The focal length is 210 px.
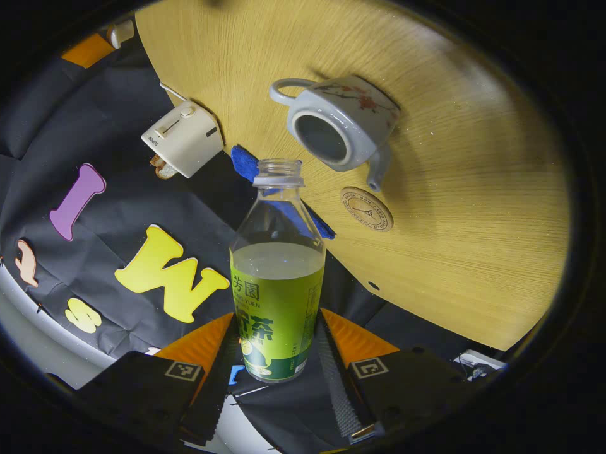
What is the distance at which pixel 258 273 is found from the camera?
99 mm

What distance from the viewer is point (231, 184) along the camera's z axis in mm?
547

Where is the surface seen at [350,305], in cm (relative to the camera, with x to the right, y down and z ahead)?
(22.5, 39.5, 82.9)

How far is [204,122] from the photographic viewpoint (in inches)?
12.33

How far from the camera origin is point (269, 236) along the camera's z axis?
0.343ft

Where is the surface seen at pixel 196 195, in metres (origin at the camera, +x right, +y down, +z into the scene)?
(-0.302, -0.107, 0.515)

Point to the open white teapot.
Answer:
(340,130)

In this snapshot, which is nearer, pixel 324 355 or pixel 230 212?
pixel 324 355

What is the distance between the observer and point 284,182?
0.108 meters

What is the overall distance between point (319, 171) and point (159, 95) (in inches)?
24.93

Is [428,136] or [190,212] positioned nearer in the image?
[428,136]

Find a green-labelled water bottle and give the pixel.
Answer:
[277, 283]

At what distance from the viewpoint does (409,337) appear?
67.7cm

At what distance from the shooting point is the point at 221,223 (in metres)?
0.548

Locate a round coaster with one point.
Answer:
(367, 209)

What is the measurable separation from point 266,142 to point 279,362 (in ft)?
1.201

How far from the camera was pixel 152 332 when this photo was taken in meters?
0.529

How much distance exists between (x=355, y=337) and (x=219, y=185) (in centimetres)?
55.5

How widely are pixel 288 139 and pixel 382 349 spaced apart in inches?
11.97

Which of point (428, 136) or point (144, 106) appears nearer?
point (428, 136)
